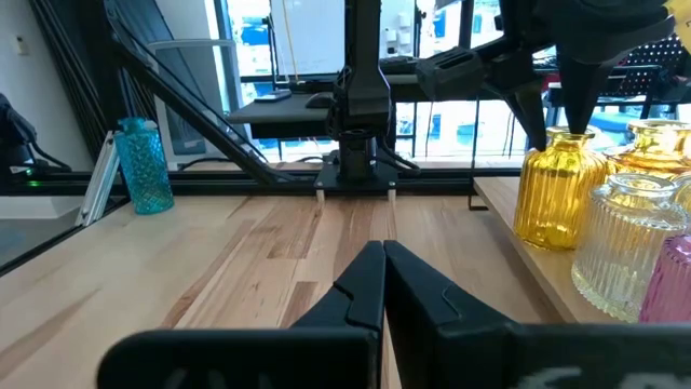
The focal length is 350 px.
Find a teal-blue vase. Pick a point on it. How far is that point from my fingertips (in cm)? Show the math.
Where the fingertips would meet: pixel (385, 254), depth ≈ 10.9 cm
Teal-blue vase: pixel (137, 139), depth ≈ 48.2 cm
Ahead = object depth − fingertip depth = 48.2 − 10.9 = 37.3 cm
Right of the fingertips ≈ -30.8 cm
Down from the fingertips ≈ -9.4 cm
Straight-line distance = √(ahead² + right² + down²) = √(37.3² + (-30.8)² + (-9.4)²) = 49.3 cm
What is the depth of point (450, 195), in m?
0.531
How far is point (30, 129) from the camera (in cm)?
62.9
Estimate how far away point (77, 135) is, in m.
2.623
